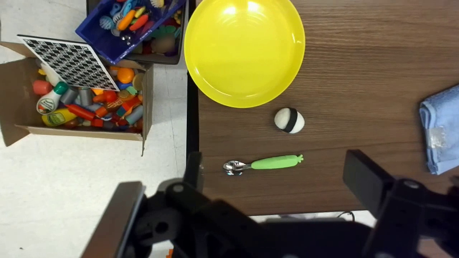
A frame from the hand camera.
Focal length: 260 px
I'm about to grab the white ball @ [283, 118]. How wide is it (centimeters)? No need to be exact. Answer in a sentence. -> To fit around the white ball @ [283, 118], the fingers should spread 5 cm.
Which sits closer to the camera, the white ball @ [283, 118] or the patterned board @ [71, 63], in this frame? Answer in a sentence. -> Of the white ball @ [283, 118] and the patterned board @ [71, 63], the shallower in depth is the white ball.
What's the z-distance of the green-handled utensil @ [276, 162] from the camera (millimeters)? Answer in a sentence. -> The green-handled utensil @ [276, 162] appears at a camera distance of 483 mm.
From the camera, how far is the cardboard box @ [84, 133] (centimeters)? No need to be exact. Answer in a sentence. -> The cardboard box @ [84, 133] has a depth from the camera of 96 cm.
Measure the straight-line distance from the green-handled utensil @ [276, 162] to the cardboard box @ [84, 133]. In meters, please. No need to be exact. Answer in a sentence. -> The distance from the green-handled utensil @ [276, 162] to the cardboard box @ [84, 133] is 0.78 m.
